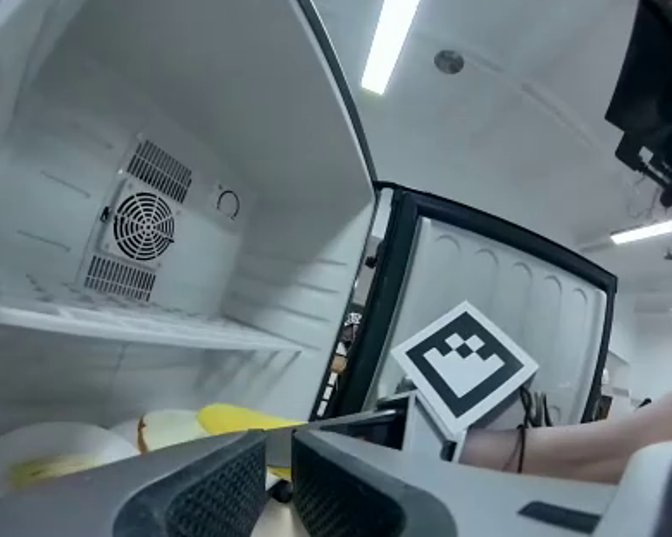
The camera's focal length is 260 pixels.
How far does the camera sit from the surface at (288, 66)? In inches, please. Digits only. 7.4
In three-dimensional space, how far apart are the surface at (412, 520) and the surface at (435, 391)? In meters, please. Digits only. 0.105
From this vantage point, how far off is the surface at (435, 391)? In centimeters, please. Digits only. 13.9
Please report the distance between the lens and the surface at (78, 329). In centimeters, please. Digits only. 8.8
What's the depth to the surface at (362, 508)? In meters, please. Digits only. 0.058
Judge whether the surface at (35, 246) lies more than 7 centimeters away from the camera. Yes
